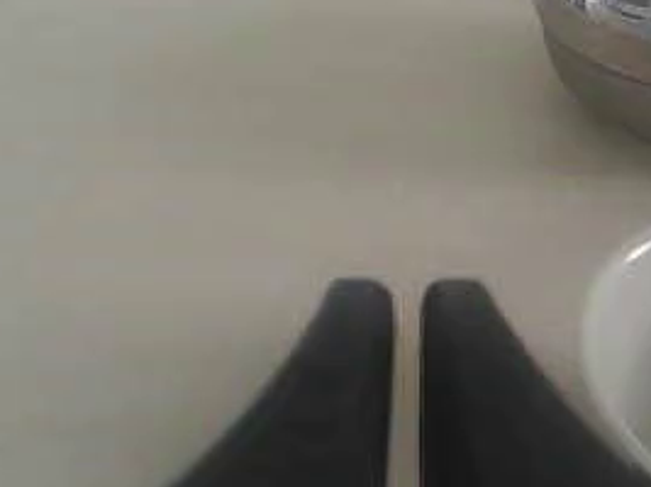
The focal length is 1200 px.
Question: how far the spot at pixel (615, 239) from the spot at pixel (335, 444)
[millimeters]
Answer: 367 millimeters

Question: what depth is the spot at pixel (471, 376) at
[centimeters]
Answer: 9.5 centimeters

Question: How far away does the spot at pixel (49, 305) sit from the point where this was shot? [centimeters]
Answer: 42.2 centimeters

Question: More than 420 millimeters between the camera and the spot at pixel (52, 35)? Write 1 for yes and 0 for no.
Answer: 1

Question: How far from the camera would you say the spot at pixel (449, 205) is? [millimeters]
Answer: 456 millimeters

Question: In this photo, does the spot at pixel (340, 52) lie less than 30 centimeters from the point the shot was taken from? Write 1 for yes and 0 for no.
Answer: 0

